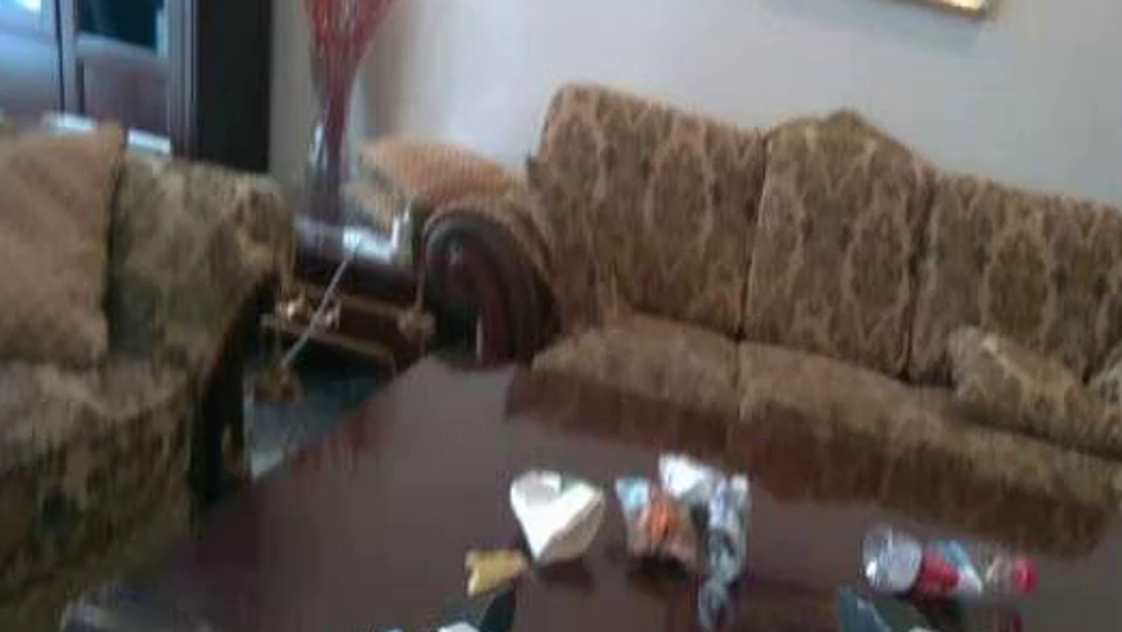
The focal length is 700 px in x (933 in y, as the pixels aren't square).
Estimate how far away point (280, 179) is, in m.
2.610
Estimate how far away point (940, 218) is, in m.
2.160
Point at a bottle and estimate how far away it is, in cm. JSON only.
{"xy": [957, 570], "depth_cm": 80.3}
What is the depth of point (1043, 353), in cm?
210.5
